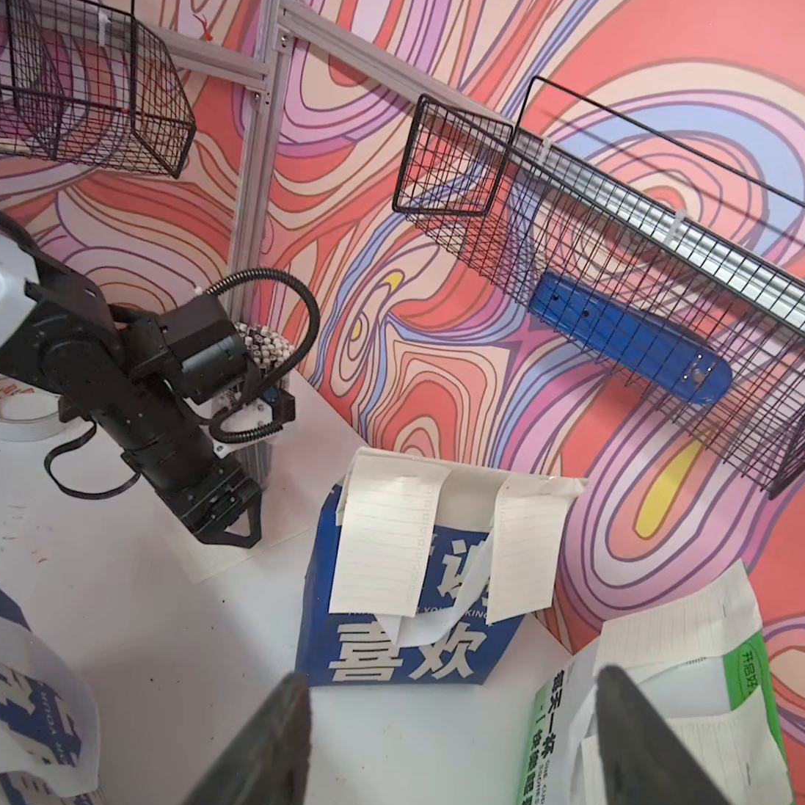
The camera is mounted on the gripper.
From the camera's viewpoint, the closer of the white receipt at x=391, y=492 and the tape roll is the white receipt.
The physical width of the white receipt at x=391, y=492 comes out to 2.8 in.
